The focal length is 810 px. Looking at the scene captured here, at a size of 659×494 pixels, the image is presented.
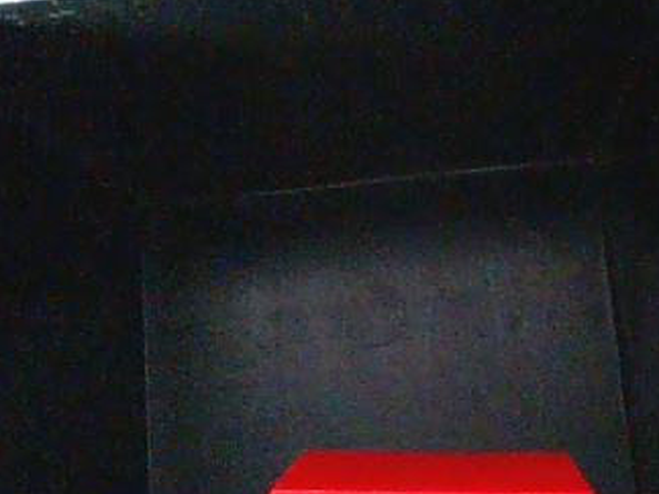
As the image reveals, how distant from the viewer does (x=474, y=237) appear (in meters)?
0.168

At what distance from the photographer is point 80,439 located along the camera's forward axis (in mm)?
141

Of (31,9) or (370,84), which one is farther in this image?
(370,84)

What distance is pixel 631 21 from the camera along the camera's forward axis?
113 millimetres

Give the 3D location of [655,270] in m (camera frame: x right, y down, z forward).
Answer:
(0.055, 0.004, 0.131)

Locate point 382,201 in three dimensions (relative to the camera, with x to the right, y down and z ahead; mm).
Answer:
(12, -10, 174)

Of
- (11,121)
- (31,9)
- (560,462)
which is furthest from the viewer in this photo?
(11,121)

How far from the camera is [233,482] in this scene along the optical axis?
0.538 feet

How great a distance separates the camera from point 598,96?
0.137 meters

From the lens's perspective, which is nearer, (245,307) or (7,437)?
(7,437)

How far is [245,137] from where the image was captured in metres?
0.151

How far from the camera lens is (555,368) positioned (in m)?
0.158

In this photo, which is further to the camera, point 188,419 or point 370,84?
point 188,419

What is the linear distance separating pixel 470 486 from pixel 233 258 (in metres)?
0.111

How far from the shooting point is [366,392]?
164 mm

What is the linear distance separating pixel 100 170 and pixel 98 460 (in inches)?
2.12

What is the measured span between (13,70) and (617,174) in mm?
107

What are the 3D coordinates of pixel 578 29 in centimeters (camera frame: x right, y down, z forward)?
(3.6, -3.1, 11.6)

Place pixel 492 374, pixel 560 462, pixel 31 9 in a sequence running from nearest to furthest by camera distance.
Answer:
pixel 560 462 → pixel 31 9 → pixel 492 374

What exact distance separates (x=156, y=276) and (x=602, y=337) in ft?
0.312

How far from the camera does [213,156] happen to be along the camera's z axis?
6.22 inches

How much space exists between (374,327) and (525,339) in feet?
0.103
